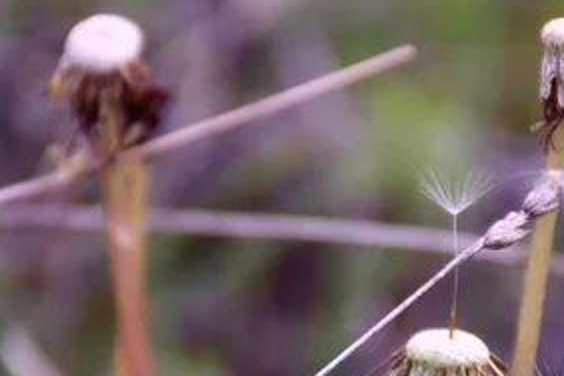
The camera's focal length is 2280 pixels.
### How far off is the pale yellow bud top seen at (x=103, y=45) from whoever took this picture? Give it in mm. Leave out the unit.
297

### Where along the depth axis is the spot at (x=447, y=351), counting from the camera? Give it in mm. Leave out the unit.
270

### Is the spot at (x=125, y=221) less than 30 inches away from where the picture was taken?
yes

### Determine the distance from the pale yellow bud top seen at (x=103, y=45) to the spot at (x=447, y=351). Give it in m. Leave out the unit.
0.065

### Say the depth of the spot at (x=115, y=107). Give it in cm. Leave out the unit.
30.6

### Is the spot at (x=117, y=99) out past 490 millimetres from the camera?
no

